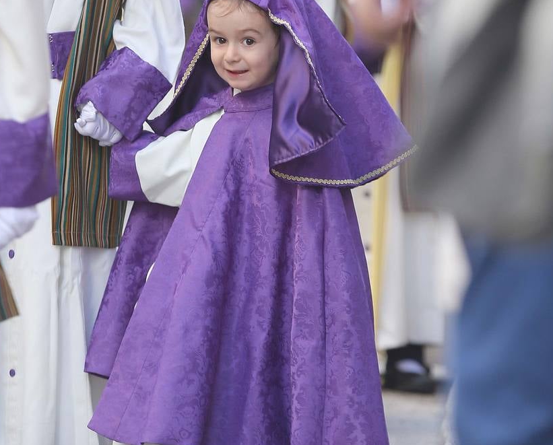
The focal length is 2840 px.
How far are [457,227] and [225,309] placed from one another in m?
4.80

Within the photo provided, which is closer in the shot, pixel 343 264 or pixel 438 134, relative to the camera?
pixel 438 134

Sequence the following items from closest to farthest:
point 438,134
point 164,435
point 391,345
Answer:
1. point 438,134
2. point 164,435
3. point 391,345

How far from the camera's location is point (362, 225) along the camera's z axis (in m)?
13.9

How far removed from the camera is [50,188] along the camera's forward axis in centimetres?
579

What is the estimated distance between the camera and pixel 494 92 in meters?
2.77

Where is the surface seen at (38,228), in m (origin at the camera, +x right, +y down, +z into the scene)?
(-0.71, 0.02, 8.44)

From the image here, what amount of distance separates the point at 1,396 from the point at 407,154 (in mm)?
1369

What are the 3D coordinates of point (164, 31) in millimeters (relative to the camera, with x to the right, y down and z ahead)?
(-348, -591, 8774)

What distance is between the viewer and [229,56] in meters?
8.00

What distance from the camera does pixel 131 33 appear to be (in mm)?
8586

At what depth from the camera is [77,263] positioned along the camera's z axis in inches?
335

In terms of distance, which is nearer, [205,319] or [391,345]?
[205,319]

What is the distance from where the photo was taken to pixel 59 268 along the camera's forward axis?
8.44 m

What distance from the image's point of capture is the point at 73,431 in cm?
833

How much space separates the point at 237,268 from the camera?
7.80 m

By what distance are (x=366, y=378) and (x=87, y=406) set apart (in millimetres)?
1109

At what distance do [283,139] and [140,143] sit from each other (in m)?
0.84

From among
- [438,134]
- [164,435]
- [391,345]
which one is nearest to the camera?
[438,134]

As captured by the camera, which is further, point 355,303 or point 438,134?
point 355,303

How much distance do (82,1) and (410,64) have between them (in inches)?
202

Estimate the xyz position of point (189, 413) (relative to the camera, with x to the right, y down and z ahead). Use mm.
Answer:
(-228, 501, 7454)

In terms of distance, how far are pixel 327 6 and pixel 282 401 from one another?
4434mm
